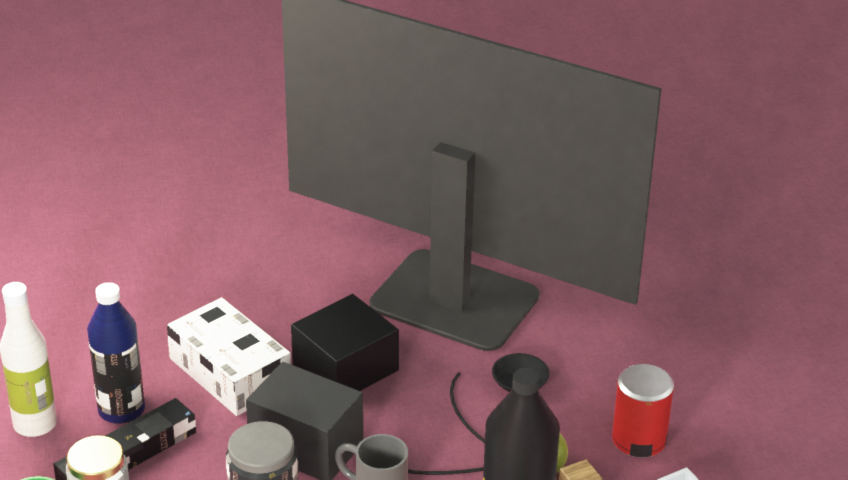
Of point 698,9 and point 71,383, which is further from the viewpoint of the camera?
point 698,9

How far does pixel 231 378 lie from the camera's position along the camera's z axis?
7.867 feet

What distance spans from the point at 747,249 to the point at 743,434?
429 mm

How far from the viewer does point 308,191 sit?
266.3cm

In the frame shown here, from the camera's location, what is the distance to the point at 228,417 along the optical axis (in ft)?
7.97

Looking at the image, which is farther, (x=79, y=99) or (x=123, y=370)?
(x=79, y=99)

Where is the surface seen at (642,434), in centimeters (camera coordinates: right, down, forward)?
(29.1, 25.9, 234.5)

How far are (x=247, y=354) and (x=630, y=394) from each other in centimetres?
53.3

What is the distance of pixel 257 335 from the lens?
2.47 metres

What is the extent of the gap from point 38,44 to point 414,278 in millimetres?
985

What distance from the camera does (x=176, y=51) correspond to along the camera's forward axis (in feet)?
10.56

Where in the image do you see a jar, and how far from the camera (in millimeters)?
[262, 453], 2182 millimeters

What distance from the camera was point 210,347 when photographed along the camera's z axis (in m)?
2.45

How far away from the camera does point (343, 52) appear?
2.48m

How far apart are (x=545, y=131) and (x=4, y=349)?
77.7 cm

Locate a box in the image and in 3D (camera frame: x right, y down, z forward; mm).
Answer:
[224,352], at (-277, 156, 2442)

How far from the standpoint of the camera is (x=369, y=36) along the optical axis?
244.4cm

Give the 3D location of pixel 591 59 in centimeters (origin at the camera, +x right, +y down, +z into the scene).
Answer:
(30.6, -33.0, 321.6)

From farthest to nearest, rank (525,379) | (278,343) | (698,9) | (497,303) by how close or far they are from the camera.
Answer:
(698,9), (497,303), (278,343), (525,379)
